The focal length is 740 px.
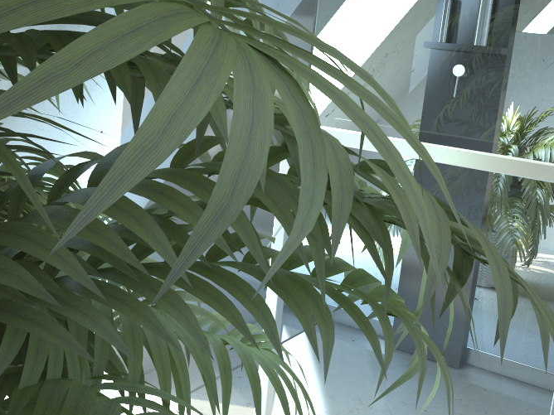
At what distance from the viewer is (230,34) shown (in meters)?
0.21

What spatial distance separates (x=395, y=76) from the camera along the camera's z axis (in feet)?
5.01

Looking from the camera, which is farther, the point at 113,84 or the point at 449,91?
the point at 449,91

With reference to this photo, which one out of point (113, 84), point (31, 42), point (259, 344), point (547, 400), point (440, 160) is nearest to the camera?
point (31, 42)

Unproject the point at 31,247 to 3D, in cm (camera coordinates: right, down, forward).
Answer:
(-13, 2, 39)

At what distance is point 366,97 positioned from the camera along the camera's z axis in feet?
0.69

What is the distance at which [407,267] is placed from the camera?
61.9 inches

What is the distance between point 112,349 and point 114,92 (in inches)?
6.9

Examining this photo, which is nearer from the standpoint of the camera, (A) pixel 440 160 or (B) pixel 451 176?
(A) pixel 440 160

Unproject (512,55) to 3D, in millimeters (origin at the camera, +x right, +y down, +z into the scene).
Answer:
(446, -290, 1399)

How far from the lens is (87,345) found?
1.60ft

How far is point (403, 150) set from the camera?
1.40 m

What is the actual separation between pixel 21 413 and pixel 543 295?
118 cm

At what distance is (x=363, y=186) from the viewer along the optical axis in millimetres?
535

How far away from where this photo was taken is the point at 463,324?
60.0 inches

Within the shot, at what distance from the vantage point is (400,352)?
1.61 metres

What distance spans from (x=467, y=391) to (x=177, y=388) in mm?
1143

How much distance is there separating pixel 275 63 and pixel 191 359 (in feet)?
5.88

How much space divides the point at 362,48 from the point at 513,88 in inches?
12.9

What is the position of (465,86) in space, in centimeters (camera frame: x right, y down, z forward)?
(37, -24, 145)

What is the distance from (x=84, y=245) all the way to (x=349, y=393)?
1.35 metres

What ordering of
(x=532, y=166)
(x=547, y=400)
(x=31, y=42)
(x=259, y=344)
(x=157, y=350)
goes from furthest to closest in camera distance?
(x=547, y=400), (x=532, y=166), (x=259, y=344), (x=157, y=350), (x=31, y=42)

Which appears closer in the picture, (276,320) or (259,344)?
(259,344)
